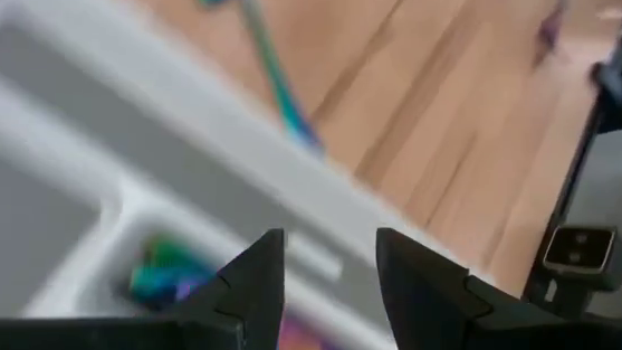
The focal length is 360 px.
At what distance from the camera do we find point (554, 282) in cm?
29.4

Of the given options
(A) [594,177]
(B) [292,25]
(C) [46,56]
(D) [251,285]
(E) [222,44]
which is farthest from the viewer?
(A) [594,177]

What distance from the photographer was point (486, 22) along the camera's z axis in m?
0.34

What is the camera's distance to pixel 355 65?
267mm

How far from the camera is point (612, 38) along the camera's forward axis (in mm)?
430

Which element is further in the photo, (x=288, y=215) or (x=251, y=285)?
(x=288, y=215)

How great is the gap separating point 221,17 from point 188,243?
0.14 m

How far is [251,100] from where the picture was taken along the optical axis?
0.23 m

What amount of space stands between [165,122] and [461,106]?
234mm

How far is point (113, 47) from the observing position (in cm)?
19.7

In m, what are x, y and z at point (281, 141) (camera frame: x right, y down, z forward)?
(-0.019, -0.021, 0.232)

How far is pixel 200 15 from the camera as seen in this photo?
0.22 metres

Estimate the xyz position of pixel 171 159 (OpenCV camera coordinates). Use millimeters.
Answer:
(-78, -9, 200)

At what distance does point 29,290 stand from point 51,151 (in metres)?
0.07

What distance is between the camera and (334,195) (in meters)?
0.24

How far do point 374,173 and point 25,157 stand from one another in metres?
0.20

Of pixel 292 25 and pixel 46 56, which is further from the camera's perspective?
pixel 292 25

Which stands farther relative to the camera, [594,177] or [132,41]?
[594,177]

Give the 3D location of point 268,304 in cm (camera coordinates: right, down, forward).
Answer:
(-0.9, 2.8, 7.8)

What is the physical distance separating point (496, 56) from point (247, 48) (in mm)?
237

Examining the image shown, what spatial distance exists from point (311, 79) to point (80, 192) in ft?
0.51

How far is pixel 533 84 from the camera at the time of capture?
0.35m

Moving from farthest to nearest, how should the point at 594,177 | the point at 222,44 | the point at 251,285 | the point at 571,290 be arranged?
the point at 594,177 → the point at 571,290 → the point at 222,44 → the point at 251,285
